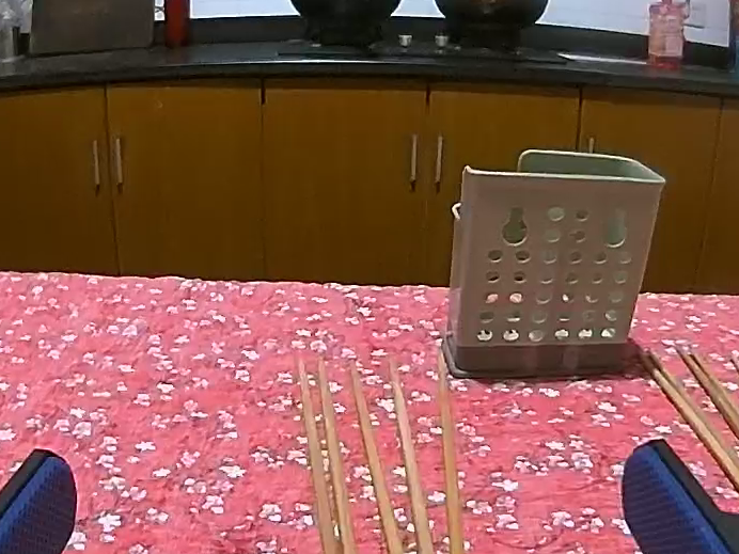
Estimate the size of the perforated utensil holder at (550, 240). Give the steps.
Actual span: about 15.8 cm
Opposite edges: (544, 376), (562, 151)
Apparent span = sqrt((562 - 544)^2 + (376 - 151)^2) = 226 px
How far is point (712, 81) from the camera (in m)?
1.51
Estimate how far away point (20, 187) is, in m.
1.53
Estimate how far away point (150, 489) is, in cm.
32.2
